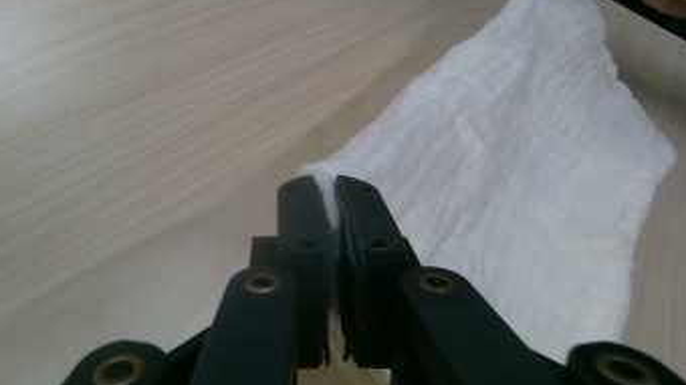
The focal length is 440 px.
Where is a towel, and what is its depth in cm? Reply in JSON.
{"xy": [515, 156], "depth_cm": 19.6}
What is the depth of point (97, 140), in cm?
17.0
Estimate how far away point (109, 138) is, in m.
0.172
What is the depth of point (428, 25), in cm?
30.5
